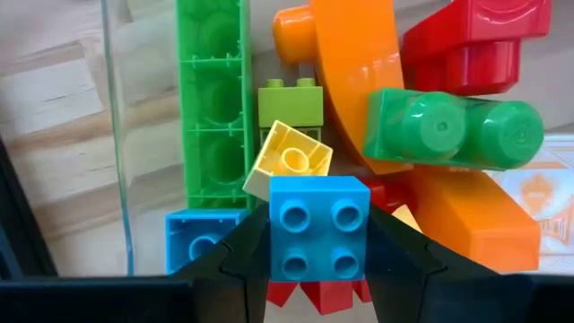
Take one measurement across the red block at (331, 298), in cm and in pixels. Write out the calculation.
Physical size ≈ 2.2 cm
Opposite edges: (308, 298), (352, 298)
Apparent size = 352 - 308 = 44 px
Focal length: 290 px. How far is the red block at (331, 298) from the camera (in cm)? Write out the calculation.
Depth = focal length · physical size / apparent size = 290 · 2.2 / 44 = 14.5 cm
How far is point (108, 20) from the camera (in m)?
0.171
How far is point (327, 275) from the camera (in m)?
0.091
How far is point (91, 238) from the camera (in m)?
0.189
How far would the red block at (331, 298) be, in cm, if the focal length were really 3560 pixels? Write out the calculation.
Depth = focal length · physical size / apparent size = 3560 · 2.2 / 44 = 178.0 cm
